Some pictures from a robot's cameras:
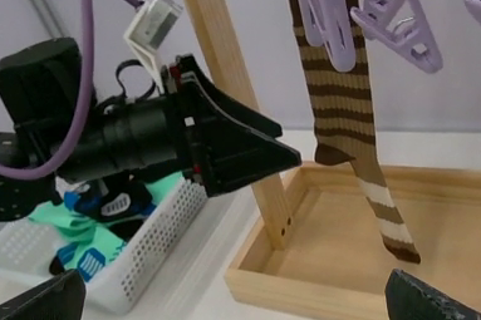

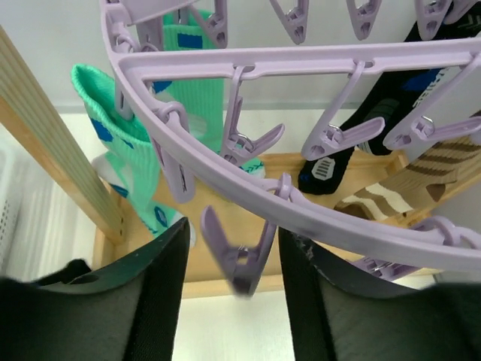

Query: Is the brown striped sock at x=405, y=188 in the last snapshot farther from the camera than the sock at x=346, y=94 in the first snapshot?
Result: No
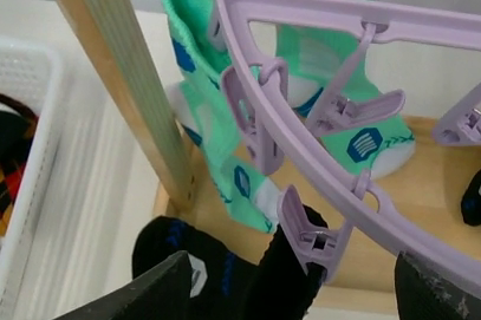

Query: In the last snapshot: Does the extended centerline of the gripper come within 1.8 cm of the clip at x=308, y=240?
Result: No
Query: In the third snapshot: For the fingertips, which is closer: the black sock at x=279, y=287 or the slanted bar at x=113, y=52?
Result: The black sock
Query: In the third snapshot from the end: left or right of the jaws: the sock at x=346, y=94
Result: Right
